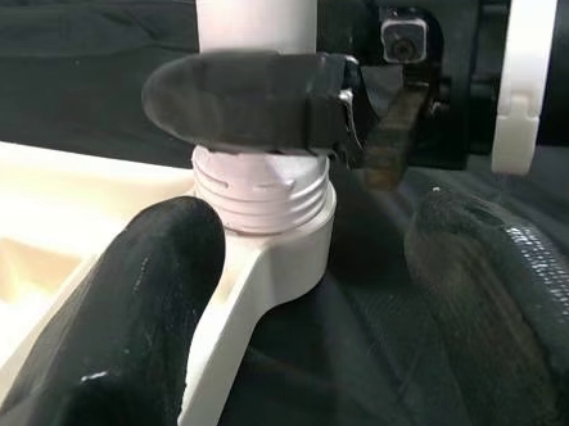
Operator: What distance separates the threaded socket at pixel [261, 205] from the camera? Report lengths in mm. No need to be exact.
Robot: about 188 millimeters
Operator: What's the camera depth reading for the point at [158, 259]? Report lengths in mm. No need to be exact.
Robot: about 75 millimeters
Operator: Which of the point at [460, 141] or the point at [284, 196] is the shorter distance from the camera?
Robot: the point at [460, 141]
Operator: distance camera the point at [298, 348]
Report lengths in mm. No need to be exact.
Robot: about 221 millimeters
